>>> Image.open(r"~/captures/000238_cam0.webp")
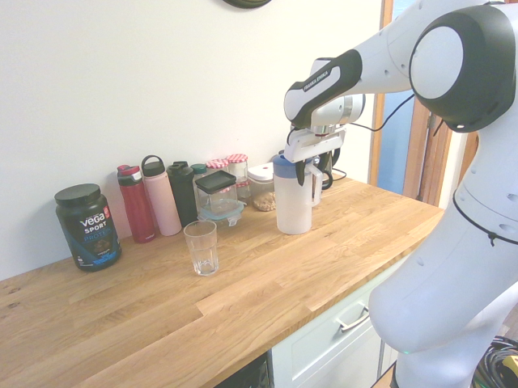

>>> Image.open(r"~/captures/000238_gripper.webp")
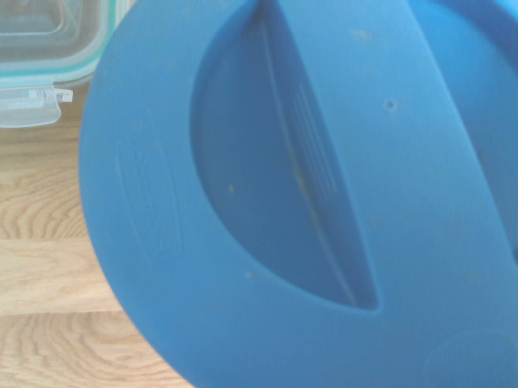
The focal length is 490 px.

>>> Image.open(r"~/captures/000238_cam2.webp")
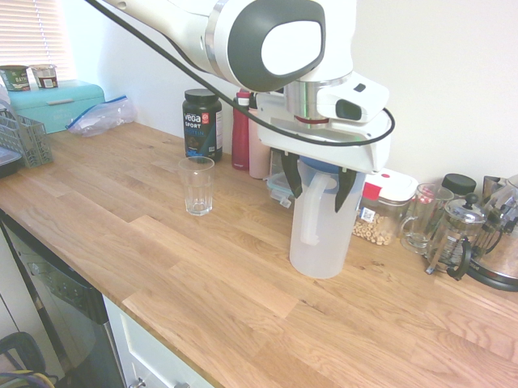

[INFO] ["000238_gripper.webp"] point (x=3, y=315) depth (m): 0.326
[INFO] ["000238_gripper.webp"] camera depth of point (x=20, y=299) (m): 0.329
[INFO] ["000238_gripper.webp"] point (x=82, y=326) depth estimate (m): 0.326
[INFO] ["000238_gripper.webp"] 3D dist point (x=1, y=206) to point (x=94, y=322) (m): 0.106
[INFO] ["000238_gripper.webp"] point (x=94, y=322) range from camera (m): 0.327
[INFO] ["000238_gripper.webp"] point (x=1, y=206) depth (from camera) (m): 0.346
